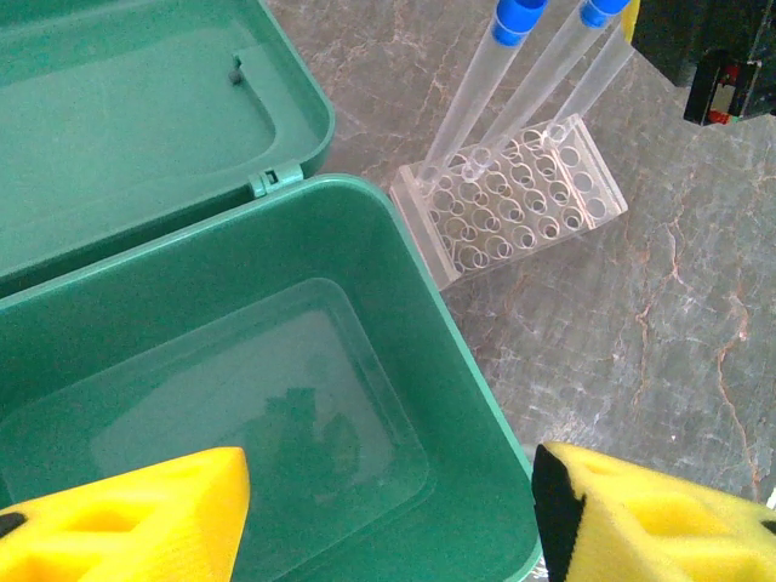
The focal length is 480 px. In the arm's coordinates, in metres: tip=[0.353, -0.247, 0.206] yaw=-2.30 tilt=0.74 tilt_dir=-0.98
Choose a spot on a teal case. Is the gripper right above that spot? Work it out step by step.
Teal case: at (203, 297)
Spot straight below the gripper: (320, 437)
Error right in the image ≈ -0.061 m
Error up in the image ≈ 0.067 m
Image right, in the arm's axes = (cos(yaw), sin(yaw)) = (cos(-2.30), sin(-2.30)) = (-0.666, -0.746)
Image up, in the arm's axes = (-sin(yaw), cos(yaw)) = (0.746, -0.666)
Move = error right · image right + error up · image up = -0.061 · (-0.666, -0.746) + 0.067 · (0.746, -0.666) = (0.091, 0.001) m
New position = tip + move = (0.353, -0.247) + (0.091, 0.001) = (0.444, -0.246) m
Length of the move = √(0.091² + 0.001²) = 0.091 m
Lined up (within 0.02 m)? 0.091 ≥ 0.02, so no
